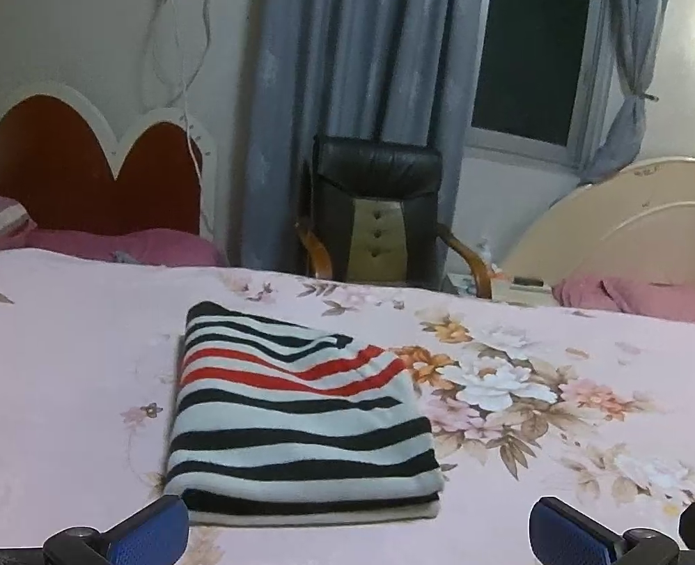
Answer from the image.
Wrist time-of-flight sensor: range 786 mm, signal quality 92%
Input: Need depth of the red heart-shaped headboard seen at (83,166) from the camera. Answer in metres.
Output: 1.7 meters from the camera.
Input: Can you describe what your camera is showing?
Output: A folded striped cloth lies on a pink floral bedspread between two gripper fingers, with a chair, curtains, a window and headboards behind it.
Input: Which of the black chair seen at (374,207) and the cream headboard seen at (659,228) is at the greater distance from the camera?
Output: It would be the cream headboard.
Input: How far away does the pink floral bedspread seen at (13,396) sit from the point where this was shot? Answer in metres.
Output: Roughly 0.5 meters.
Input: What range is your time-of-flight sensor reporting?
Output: 786 mm
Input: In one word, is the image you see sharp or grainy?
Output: Grainy
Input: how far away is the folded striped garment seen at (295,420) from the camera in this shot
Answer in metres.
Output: Its depth is about 0.4 meters.
